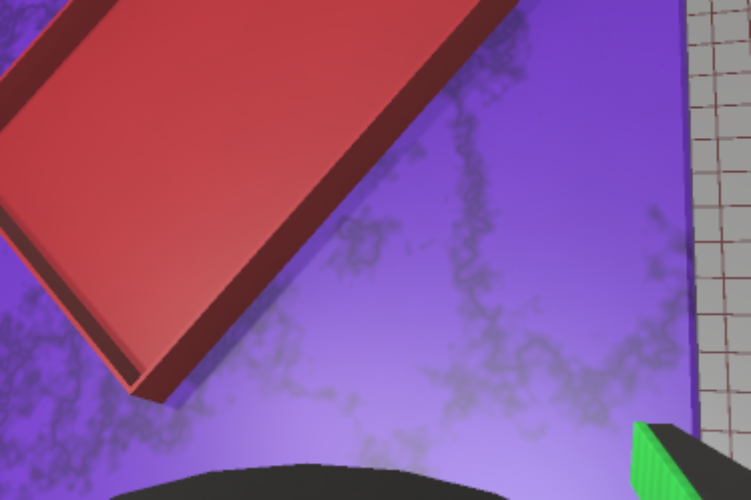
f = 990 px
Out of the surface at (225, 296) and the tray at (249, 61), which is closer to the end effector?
the surface at (225, 296)

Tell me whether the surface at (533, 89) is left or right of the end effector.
right

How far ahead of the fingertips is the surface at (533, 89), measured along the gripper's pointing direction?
~0.279 m

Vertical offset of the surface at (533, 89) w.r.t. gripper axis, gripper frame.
up by 0.012 m

